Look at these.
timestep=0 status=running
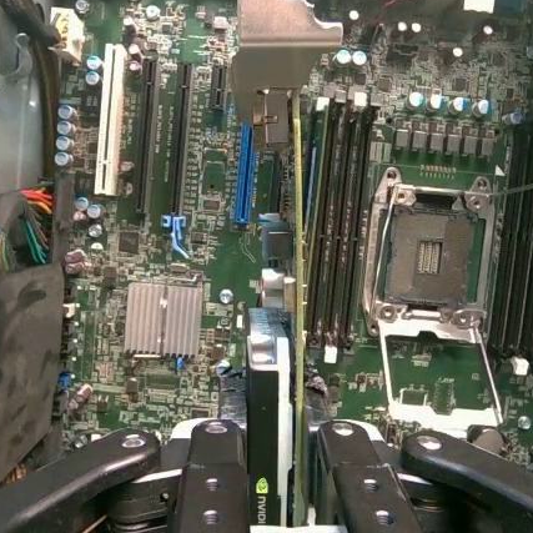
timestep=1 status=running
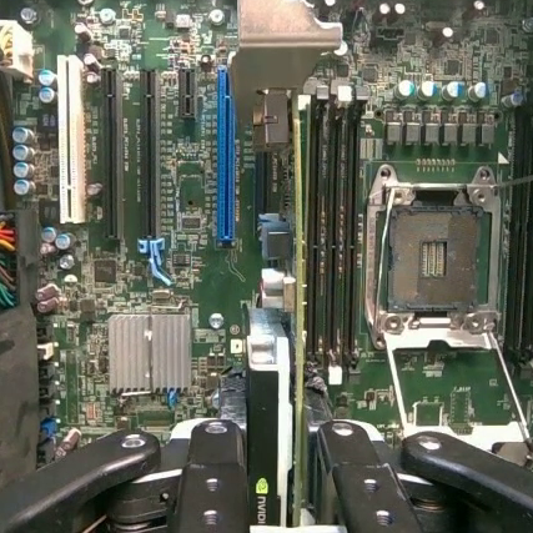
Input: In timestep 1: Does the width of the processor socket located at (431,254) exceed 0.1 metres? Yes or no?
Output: no
